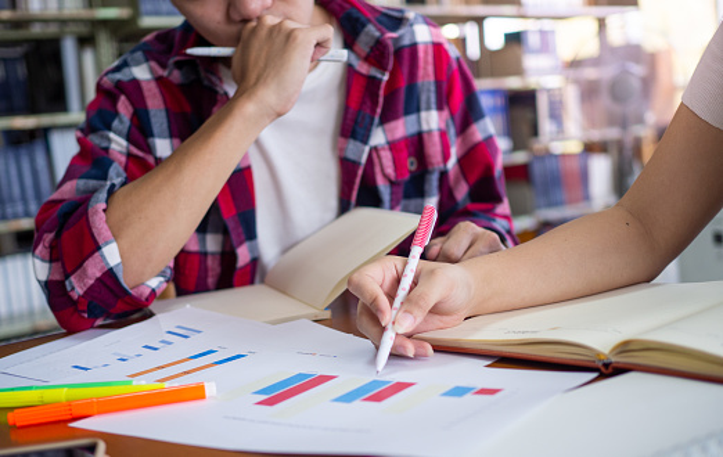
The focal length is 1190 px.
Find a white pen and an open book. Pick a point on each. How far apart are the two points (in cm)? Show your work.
White pen: at (406, 280), depth ≈ 84.4 cm
Open book: at (309, 269), depth ≈ 109.4 cm
Difference in the image plane ≈ 8.0 cm
Depth difference = 109.4 − 84.4 = 25.0 cm
Straight-line distance = √(difference in the image plane² + depth difference²) = √(8.0² + 25.0²) = 26.2 cm
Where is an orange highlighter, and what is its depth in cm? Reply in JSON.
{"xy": [110, 405], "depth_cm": 78.3}
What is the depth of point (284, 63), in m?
1.128
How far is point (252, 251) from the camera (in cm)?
125.9
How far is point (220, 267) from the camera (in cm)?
128.3
